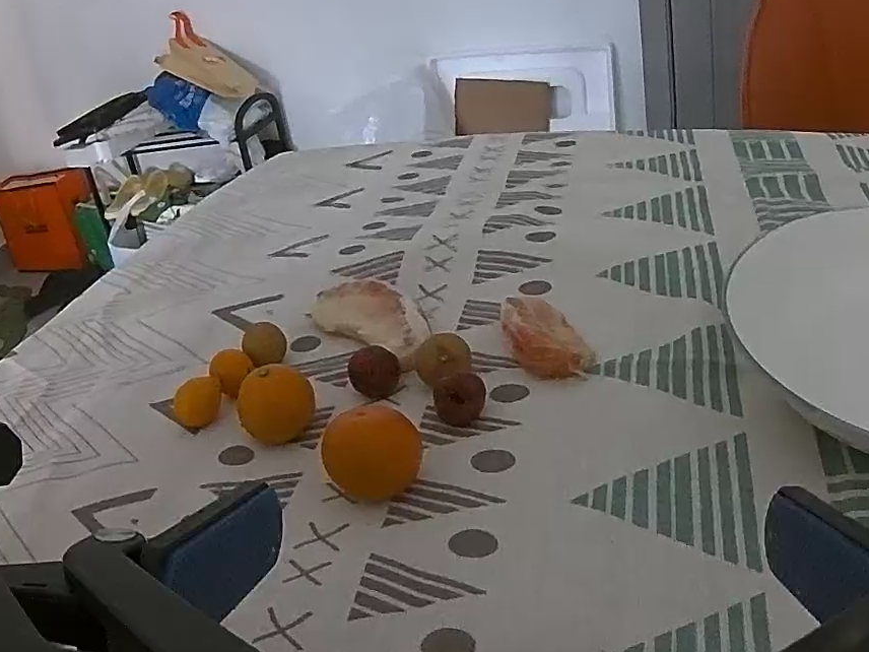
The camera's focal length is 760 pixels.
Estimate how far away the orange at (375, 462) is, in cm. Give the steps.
Physical size ≈ 4.0 cm
Opposite edges: (357, 406), (388, 499)
Apparent size = √((388 - 357)² + (499 - 406)²) = 98 px
Distance from the camera = focal length × physical size / apparent size = 760 × 4.0 / 98 = 31.0 cm
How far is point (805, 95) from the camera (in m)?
0.770
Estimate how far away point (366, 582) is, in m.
0.270
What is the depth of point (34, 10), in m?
1.996
